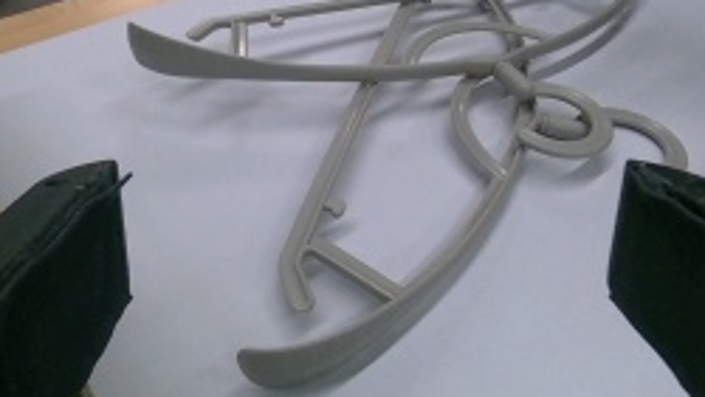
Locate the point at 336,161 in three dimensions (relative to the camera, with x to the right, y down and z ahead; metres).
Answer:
(-0.009, -0.019, 0.317)

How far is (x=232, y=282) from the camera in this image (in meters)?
0.277

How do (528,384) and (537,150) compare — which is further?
(537,150)

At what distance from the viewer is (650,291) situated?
92 millimetres

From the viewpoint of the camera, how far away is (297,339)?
0.848 feet

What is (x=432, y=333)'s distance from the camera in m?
0.266

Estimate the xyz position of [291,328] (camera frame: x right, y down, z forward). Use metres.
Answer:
(-0.026, 0.055, 0.263)

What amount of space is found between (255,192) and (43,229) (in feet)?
0.809

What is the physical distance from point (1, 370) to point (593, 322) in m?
0.257

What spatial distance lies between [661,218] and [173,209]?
10.10 inches

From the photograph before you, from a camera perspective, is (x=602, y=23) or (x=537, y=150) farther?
(x=602, y=23)

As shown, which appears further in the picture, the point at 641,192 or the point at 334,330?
the point at 334,330

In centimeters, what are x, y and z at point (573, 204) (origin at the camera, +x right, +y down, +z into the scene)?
(11.4, 0.2, 32.7)

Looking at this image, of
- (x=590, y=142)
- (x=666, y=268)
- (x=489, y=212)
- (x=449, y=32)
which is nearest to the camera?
(x=666, y=268)

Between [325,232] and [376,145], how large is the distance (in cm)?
7.4

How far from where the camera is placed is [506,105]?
0.386m

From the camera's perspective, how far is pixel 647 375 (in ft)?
0.848

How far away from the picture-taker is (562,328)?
272 millimetres

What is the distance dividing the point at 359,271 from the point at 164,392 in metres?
0.094

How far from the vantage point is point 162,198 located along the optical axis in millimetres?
311

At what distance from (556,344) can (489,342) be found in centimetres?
2.8

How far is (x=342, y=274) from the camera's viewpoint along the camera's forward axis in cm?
27.4

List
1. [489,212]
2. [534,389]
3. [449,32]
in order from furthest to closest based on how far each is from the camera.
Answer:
[449,32] → [489,212] → [534,389]
